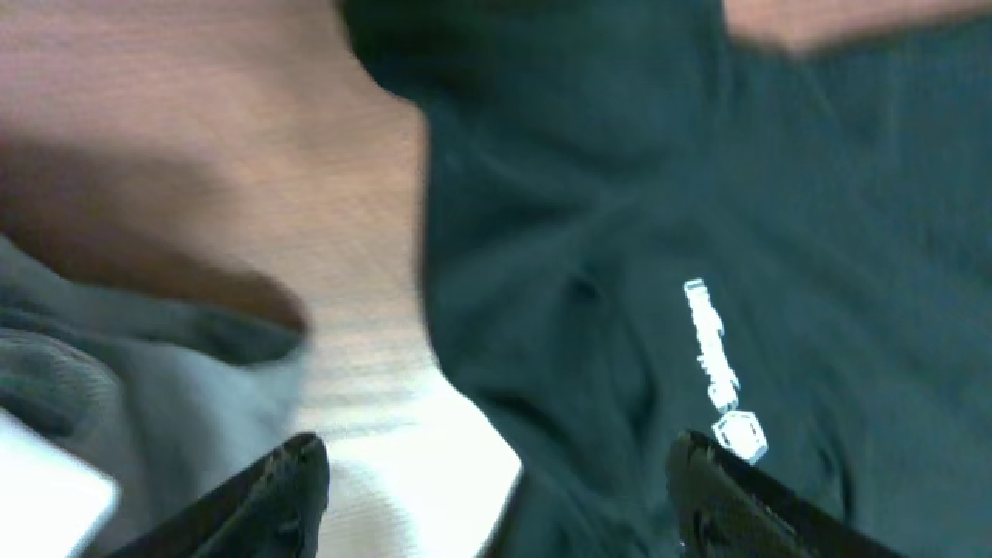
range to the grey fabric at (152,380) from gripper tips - 5.2 in
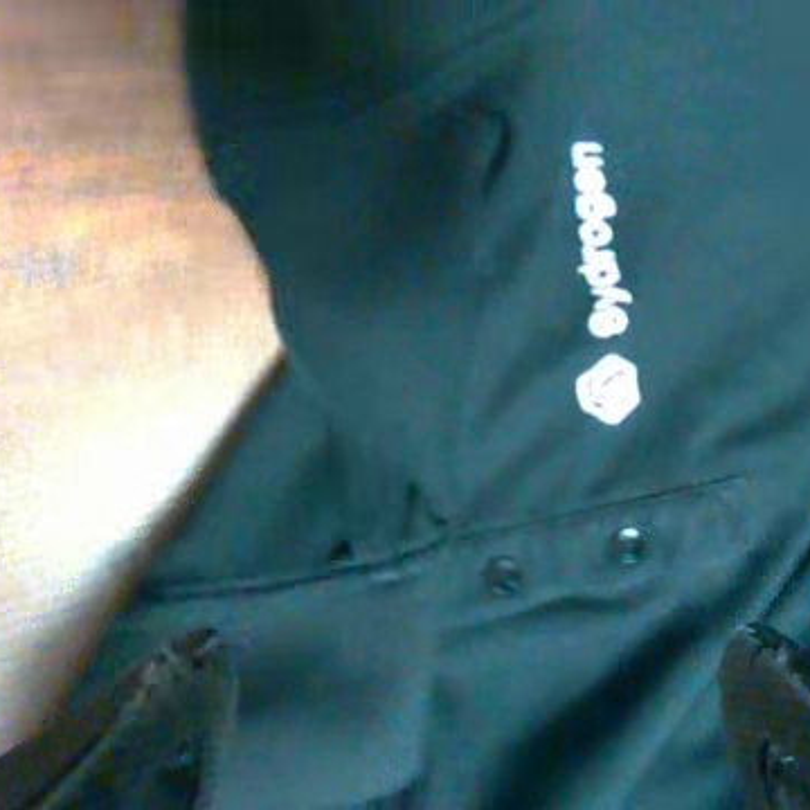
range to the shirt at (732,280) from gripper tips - 7.4 in
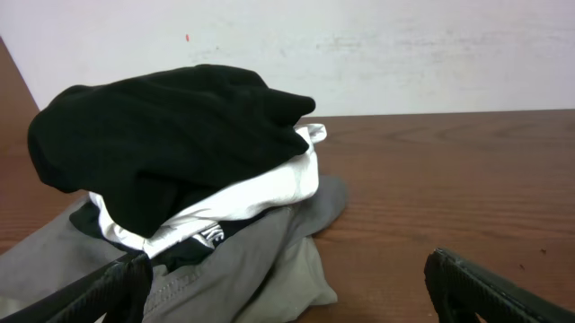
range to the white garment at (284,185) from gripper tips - 5.5 in
